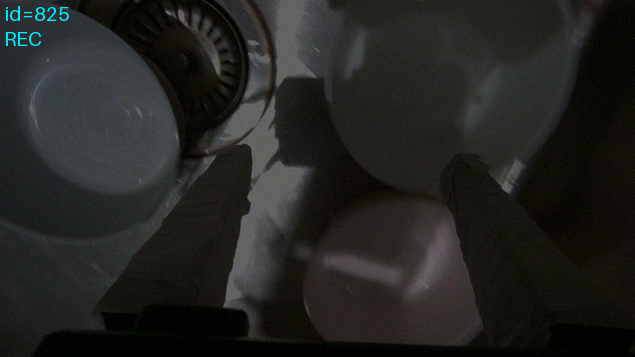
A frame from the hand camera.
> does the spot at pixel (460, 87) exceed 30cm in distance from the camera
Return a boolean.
False
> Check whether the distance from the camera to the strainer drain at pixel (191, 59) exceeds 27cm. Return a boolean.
False
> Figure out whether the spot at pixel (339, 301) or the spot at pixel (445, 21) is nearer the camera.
The spot at pixel (445, 21)
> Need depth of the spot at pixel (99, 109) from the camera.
19.8cm
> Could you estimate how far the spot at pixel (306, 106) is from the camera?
21.6cm
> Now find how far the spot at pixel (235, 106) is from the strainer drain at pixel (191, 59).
3.9cm
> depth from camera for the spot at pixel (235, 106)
21.1cm
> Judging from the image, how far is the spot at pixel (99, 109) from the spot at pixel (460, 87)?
22.9cm
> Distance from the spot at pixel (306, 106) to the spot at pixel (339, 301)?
14.5cm
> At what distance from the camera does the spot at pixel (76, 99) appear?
19.4cm
